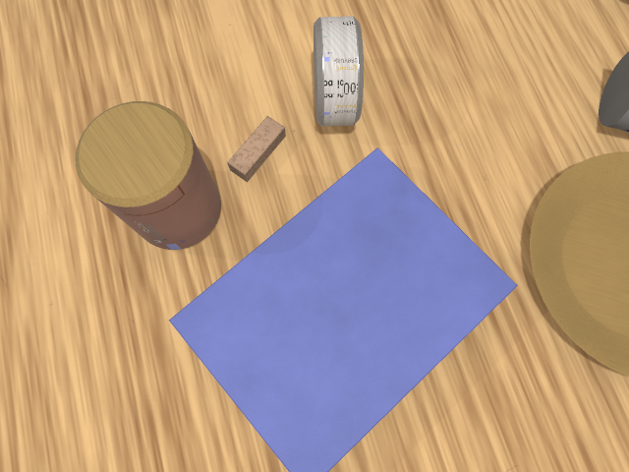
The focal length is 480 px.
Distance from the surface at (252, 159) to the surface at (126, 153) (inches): 4.8
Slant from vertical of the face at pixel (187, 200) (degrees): 0
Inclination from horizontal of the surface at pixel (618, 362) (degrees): 26
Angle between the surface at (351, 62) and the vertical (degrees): 64
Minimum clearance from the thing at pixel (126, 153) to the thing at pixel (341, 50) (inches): 3.8
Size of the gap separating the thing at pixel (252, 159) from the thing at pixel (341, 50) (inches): 1.1
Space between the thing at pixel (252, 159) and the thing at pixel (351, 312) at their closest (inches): 2.3
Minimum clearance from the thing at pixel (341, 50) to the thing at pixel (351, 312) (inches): 1.1
